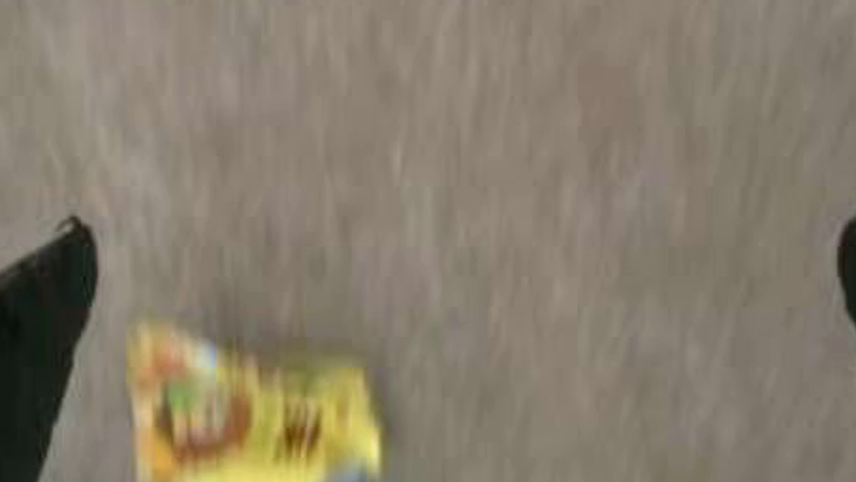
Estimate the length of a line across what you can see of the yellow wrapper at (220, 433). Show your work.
Real size ≈ 9.3 cm
Edge pixels: (132, 433), (382, 433)
Apparent size = 382 - 132 = 250 px
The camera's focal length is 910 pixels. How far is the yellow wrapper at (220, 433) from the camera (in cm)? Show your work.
Distance = focal length * real size / apparent size = 910 * 9.3 / 250 = 33.9 cm
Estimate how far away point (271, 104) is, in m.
0.39
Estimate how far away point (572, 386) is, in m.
0.34
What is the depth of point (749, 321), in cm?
32.3
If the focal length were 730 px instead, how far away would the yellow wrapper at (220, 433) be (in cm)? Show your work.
Distance = focal length * real size / apparent size = 730 * 9.3 / 250 = 27.2 cm
